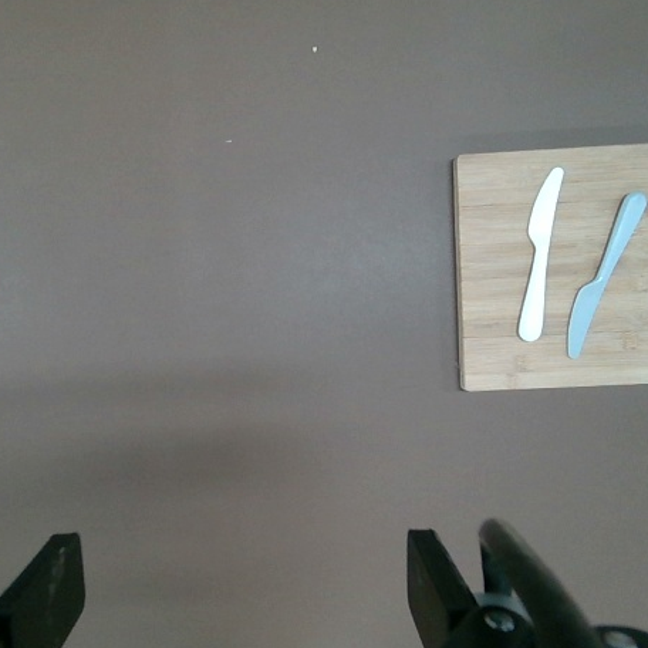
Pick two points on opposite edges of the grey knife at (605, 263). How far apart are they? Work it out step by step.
Real size: about 16.5 cm
Edges: (567, 348), (638, 192)
Size in pixels = sqrt((638 - 567)^2 + (348 - 192)^2) = 171 px
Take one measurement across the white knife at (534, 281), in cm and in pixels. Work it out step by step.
Real size: about 16.6 cm
Edges: (526, 340), (549, 174)
Size in pixels = sqrt((549 - 526)^2 + (340 - 174)^2) = 168 px
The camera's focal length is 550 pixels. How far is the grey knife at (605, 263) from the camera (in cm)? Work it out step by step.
Depth = focal length * real size / size in pixels = 550 * 16.5 / 171 = 53.1 cm
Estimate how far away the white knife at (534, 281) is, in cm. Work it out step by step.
Depth = focal length * real size / size in pixels = 550 * 16.6 / 168 = 54.3 cm
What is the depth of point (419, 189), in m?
0.561
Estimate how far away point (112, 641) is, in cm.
60.4
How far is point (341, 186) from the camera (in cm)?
56.4
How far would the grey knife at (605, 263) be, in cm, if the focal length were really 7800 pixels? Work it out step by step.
Depth = focal length * real size / size in pixels = 7800 * 16.5 / 171 = 752.6 cm
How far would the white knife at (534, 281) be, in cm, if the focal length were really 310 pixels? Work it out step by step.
Depth = focal length * real size / size in pixels = 310 * 16.6 / 168 = 30.6 cm
